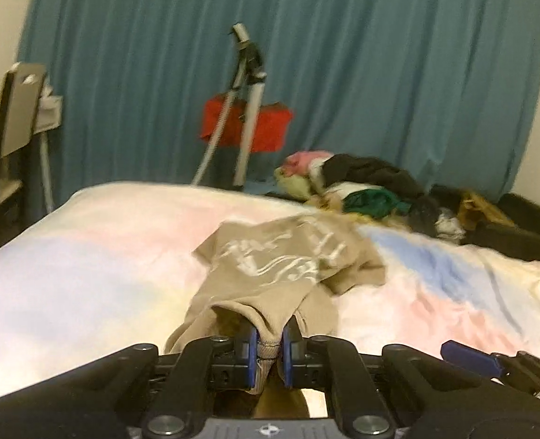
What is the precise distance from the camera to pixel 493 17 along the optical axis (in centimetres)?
149.3

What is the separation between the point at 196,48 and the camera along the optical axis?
165.0 centimetres

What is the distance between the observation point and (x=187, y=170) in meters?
1.862

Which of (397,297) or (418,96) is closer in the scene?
(397,297)

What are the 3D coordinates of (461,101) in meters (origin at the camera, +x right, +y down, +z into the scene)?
(1.069, -0.664, 1.683)

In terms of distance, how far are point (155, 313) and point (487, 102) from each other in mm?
2047

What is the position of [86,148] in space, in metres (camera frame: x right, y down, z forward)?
(-1.046, -0.408, 1.795)

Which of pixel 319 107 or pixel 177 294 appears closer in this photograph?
pixel 177 294

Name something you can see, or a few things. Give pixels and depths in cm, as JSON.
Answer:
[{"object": "pastel bed cover", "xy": [56, 269], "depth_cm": 38.0}, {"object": "vacuum cleaner", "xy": [252, 108], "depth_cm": 131.4}]

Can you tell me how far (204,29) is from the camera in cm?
162.5

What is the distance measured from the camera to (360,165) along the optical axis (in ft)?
4.943

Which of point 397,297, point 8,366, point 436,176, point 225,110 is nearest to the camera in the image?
point 8,366

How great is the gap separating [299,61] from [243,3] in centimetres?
43.8

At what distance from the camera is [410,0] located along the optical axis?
1.530 meters

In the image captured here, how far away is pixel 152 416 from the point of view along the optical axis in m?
0.060

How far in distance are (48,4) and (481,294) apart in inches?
94.18

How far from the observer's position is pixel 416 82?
169.3 centimetres

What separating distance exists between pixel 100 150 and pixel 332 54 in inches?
53.79
